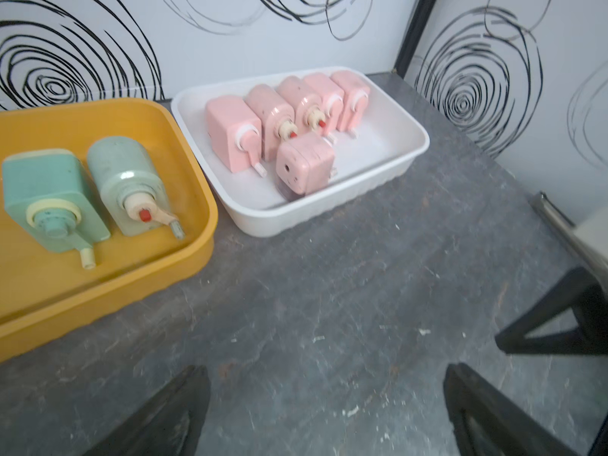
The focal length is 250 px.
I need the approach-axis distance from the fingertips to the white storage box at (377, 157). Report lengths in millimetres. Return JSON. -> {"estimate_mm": 425}
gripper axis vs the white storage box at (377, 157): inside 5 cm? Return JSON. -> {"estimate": false}
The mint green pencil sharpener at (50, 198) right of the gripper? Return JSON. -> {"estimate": false}
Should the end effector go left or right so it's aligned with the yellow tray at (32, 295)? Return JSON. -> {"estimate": "left"}
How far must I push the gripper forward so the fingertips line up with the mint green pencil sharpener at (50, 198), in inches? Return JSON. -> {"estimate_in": 6.0}
